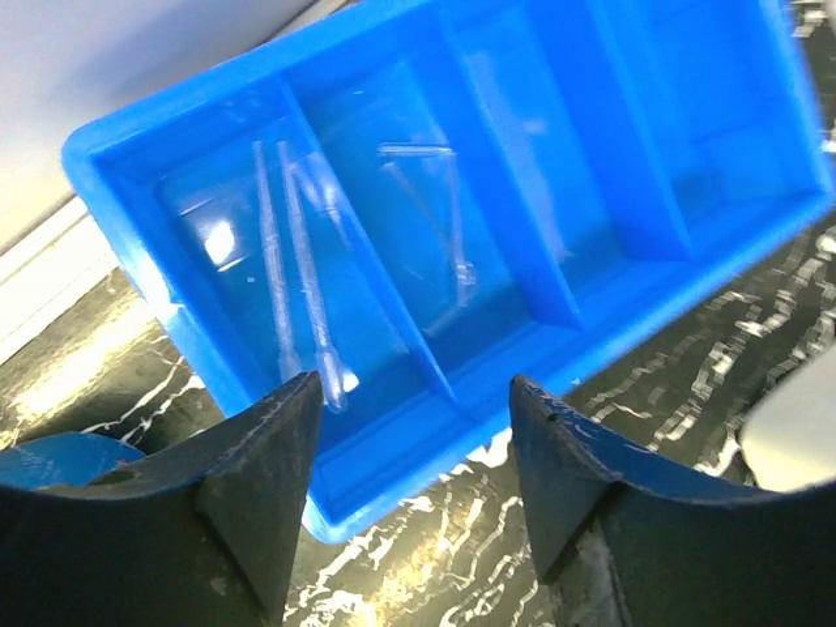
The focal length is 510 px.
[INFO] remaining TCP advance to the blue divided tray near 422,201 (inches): 6.7
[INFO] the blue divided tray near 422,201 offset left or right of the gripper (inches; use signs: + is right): +0.1
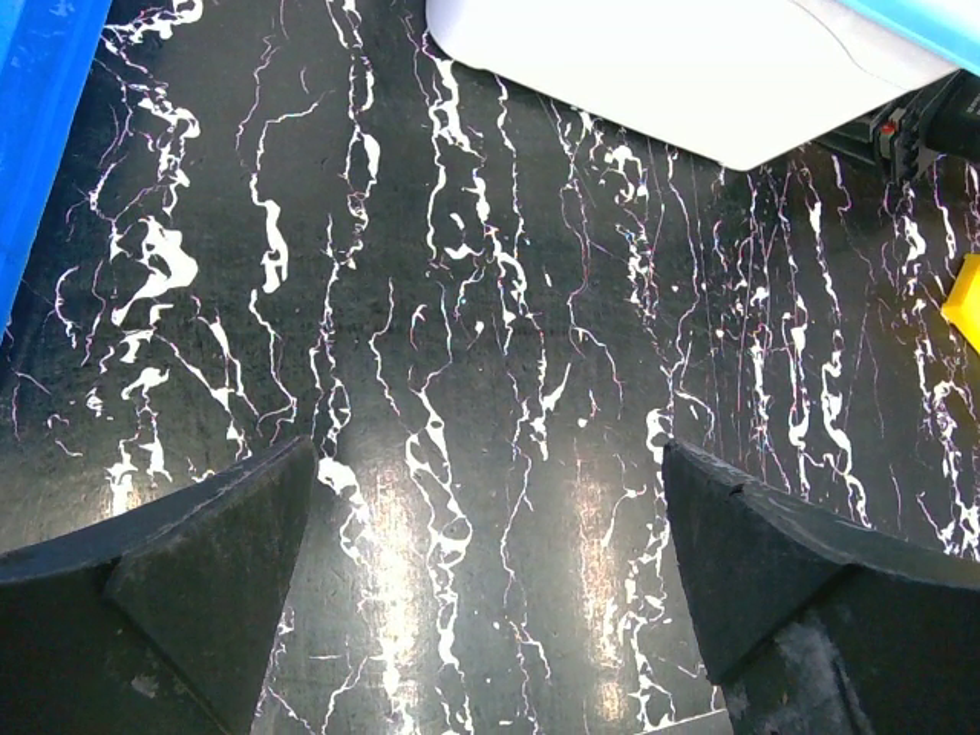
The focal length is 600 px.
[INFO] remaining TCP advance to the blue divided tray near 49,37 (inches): 7.4
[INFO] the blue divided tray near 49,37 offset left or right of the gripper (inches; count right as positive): -7.4
